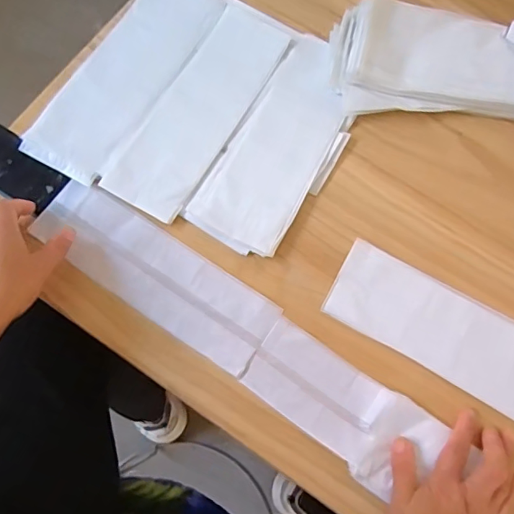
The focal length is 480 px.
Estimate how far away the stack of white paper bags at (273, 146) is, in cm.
48.8
